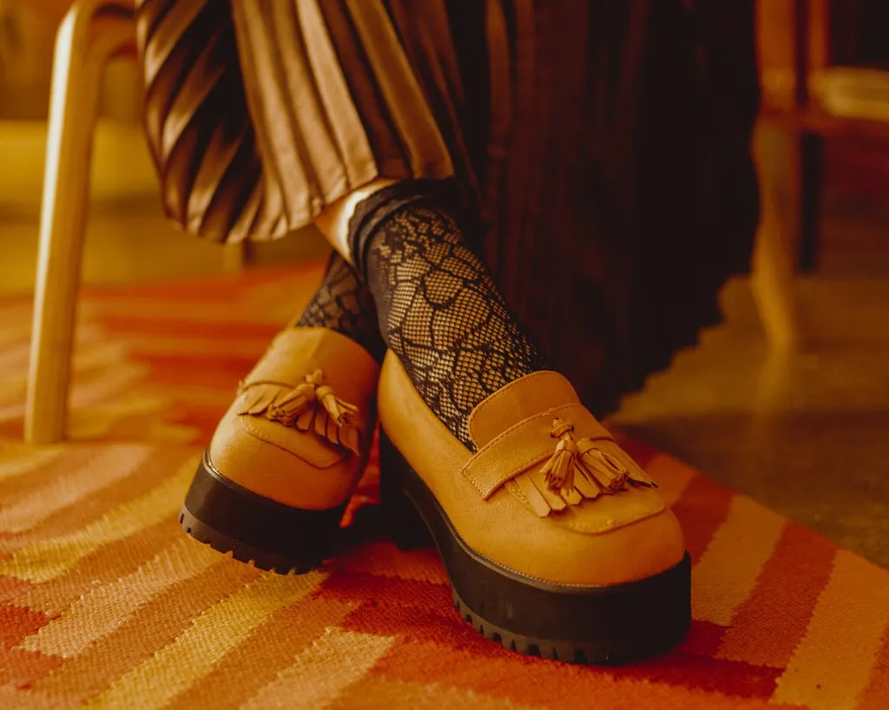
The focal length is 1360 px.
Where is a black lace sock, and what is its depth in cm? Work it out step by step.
Position in the image: (444, 312)
Edges: (394, 209), (472, 447)
Apparent size = √((472 − 394)² + (447 − 209)²) = 250 px
True size ≈ 14.0 cm
Depth = focal length × true size ÷ apparent size = 1360 × 14.0 ÷ 250 = 76.2 cm
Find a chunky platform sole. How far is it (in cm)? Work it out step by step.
Position in the image: (537, 599)
Edges: (385, 519), (668, 647)
Apparent size = √((668 − 385)² + (647 − 519)²) = 311 px
True size ≈ 15.4 cm
Depth = focal length × true size ÷ apparent size = 1360 × 15.4 ÷ 311 = 67.3 cm
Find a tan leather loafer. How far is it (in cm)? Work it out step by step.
Position in the image: (538, 521)
Edges: (380, 387), (676, 640)
Apparent size = √((676 − 380)² + (640 − 387)²) = 389 px
True size ≈ 19.7 cm
Depth = focal length × true size ÷ apparent size = 1360 × 19.7 ÷ 389 = 68.9 cm
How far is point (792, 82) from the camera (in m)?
1.657
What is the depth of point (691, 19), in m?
1.047
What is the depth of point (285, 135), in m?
0.827
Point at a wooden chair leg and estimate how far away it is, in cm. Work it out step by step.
Position in the image: (773, 263)
Edges: (760, 129), (782, 348)
Apparent size = √((782 − 760)² + (348 − 129)²) = 220 px
True size ≈ 21.6 cm
Depth = focal length × true size ÷ apparent size = 1360 × 21.6 ÷ 220 = 133.5 cm
